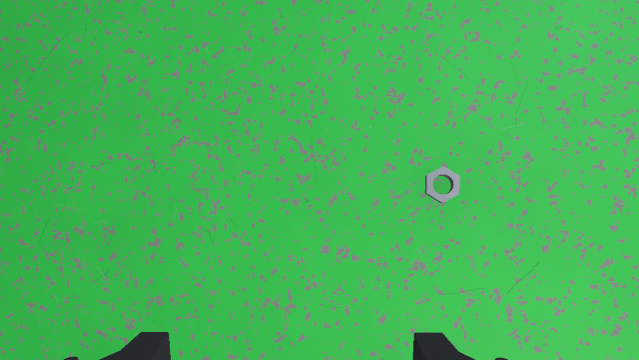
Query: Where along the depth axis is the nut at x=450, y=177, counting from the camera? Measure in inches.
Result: approximately 8.3 in
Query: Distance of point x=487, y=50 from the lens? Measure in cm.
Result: approximately 22.2 cm
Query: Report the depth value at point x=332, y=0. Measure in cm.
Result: approximately 23.7 cm
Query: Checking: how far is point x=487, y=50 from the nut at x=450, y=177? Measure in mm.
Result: approximately 72 mm
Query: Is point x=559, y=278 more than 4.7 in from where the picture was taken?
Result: yep
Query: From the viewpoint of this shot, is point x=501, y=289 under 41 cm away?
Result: yep
